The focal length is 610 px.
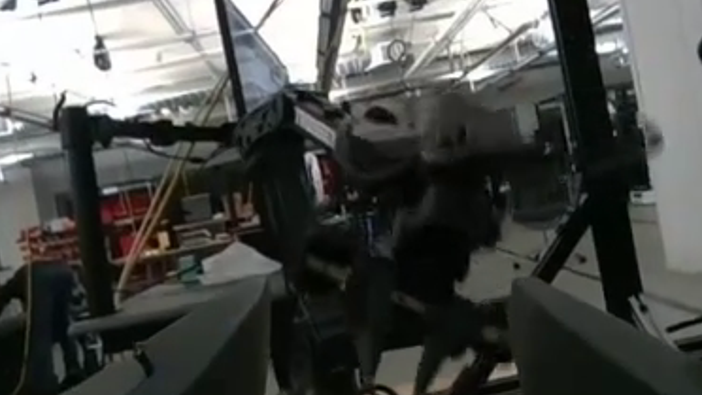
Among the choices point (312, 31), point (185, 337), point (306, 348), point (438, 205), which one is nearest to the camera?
point (185, 337)

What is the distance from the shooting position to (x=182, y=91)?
4.92 meters

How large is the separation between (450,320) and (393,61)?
183.37 inches

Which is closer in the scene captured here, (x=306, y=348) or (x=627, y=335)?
(x=627, y=335)

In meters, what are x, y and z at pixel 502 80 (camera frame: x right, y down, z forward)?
(1.198, -0.925, 4.861)

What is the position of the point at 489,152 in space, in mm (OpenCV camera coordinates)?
(102, -33, 455)

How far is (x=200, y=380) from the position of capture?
0.220ft

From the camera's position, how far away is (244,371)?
0.274 ft

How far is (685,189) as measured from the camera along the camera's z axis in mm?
3188

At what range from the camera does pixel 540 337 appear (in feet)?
0.30

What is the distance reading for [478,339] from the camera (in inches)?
17.60

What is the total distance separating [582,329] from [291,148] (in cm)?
64.6

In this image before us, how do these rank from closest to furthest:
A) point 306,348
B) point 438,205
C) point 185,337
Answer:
point 185,337 < point 438,205 < point 306,348

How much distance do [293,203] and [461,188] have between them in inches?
11.89

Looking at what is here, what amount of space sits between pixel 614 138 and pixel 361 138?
25.7cm

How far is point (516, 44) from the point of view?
477.2 cm

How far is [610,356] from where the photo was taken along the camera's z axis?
0.245 feet

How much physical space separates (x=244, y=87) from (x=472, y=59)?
419.8cm

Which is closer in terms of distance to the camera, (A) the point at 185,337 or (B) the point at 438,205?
(A) the point at 185,337

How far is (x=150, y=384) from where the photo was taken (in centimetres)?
6.5

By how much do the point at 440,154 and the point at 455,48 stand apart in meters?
4.66

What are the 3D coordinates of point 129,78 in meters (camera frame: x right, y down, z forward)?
(-1.778, -0.951, 4.839)
